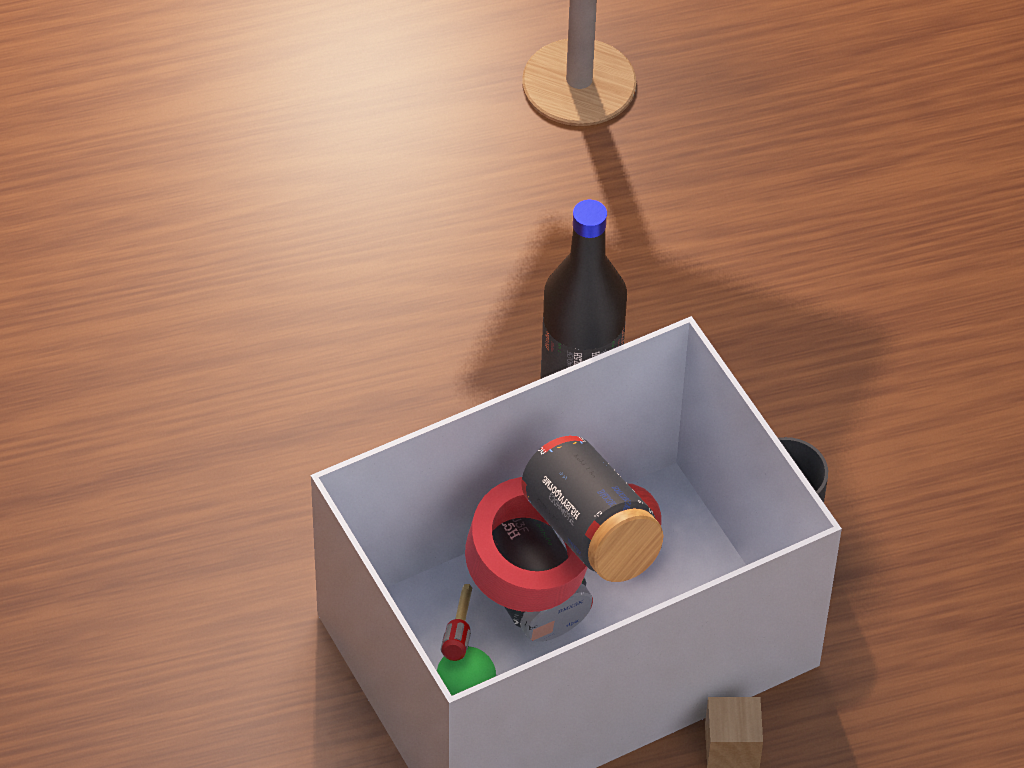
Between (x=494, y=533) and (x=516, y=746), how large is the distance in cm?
23.8

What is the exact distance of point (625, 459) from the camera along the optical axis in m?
3.335

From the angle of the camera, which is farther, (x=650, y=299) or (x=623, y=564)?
(x=650, y=299)

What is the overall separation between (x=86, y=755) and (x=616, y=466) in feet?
1.835

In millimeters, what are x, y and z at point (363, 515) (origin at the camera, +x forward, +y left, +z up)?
(3184, 132, -117)

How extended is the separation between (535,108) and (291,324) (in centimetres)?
36.6

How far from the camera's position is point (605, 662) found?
305.0 centimetres

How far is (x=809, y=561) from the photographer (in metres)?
3.095

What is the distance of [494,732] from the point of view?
3.045m

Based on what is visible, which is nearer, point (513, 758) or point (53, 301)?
point (513, 758)

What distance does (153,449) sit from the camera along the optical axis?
3.387 metres

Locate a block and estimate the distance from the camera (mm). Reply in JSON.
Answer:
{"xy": [733, 732], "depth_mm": 3158}

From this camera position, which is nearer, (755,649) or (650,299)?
(755,649)

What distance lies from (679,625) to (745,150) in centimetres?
71.7

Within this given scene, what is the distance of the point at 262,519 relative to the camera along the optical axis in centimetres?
334.1

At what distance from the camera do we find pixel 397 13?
12.223 ft

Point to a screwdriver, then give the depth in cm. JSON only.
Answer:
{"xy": [458, 629], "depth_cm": 318.5}

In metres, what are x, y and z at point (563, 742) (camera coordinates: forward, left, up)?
(3.121, -0.045, -0.312)

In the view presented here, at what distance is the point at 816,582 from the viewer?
10.272ft
